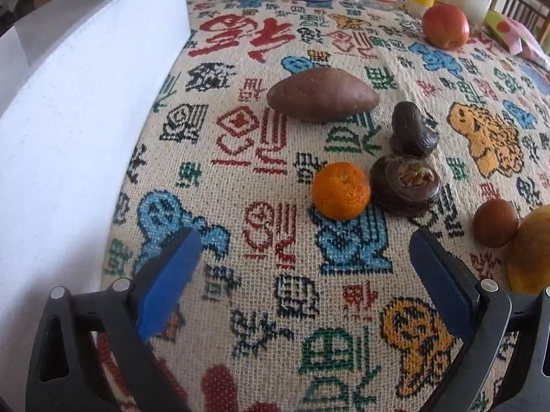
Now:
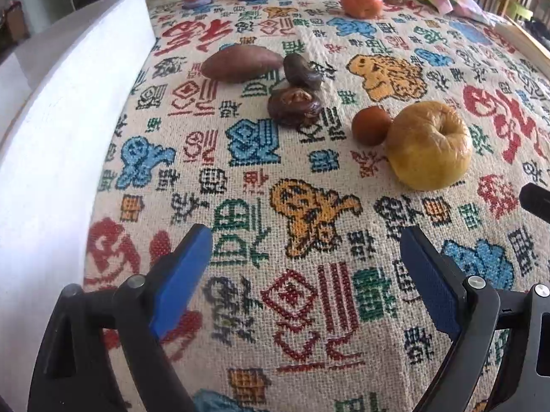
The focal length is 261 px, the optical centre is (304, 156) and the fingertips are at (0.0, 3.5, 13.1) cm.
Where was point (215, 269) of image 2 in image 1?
out of view
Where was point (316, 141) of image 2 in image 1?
[433, 237]
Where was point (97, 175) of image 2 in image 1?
[101, 243]
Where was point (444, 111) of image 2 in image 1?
out of view
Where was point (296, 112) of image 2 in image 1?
[421, 202]
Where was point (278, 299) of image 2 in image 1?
out of view
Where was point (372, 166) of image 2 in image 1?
[488, 274]
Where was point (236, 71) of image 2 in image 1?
[322, 110]
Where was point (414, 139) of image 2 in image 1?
out of view
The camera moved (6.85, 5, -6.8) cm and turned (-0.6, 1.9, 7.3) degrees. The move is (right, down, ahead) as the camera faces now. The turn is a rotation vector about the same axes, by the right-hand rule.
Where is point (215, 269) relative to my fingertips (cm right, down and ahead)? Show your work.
Same point in image 1: out of view, so can't triangulate
Depth ≈ 14.4 cm
Right of the camera ≈ -5.5 cm
Down from the camera ≈ 7.0 cm
Offset = (right, down, depth) − fingertips = (-5.5, 7.0, 14.4) − (0.0, 3.5, 13.1) = (-5.5, 3.5, 1.3) cm
Between the fingers? no
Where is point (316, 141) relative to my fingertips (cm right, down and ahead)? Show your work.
Same point in image 1: (433, 237)
Lens distortion: too large to triangulate
Depth ≈ 20.9 cm
Right of the camera = (x − centre x) × depth ÷ focal length = (316 − 304) × 20.9 ÷ 261 = 1.0 cm
Down from the camera = (y − centre y) × depth ÷ focal length = (141 − 156) × 20.9 ÷ 261 = -1.2 cm
Offset = (right, down, depth) − fingertips = (1.0, -1.2, 20.9) − (0.0, 3.5, 13.1) = (1.0, -4.7, 7.8) cm
Between the fingers? no
